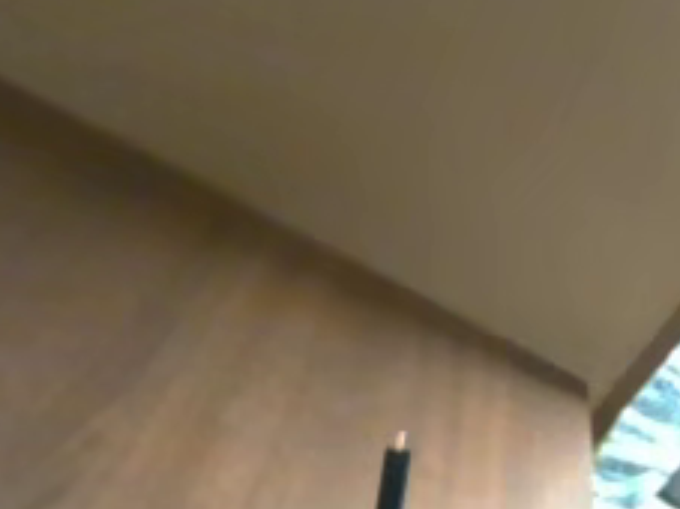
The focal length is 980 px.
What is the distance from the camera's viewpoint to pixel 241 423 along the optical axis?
2.328 feet

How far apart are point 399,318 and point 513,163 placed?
0.597 ft

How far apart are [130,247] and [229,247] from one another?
0.097 metres

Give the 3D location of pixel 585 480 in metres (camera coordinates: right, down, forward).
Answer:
(0.219, 0.202, 0.838)

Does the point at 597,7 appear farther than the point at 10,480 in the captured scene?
Yes

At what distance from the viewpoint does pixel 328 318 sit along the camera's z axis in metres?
0.873

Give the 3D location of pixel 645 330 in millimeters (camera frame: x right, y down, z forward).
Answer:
(309, 77, 948)

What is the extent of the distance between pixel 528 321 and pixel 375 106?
0.264 meters

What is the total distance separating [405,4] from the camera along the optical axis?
2.857ft

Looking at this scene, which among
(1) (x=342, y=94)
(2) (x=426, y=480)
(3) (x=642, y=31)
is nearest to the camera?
(2) (x=426, y=480)

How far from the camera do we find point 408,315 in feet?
3.064

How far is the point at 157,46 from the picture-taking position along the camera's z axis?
0.933m

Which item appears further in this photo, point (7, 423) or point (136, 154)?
point (136, 154)

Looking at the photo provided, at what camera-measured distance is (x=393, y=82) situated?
0.900 meters

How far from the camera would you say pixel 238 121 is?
3.104 feet

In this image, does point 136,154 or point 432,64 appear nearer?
point 432,64

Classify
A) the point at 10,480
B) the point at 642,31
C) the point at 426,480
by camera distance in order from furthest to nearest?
the point at 642,31 > the point at 426,480 > the point at 10,480

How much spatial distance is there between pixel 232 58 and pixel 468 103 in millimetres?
219

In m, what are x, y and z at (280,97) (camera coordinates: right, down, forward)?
(-0.050, -0.144, 0.929)

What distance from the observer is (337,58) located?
90.2cm

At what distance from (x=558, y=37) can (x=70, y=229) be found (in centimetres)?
43.9

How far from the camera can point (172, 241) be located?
0.865 m

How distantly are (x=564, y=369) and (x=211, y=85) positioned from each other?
1.458 feet
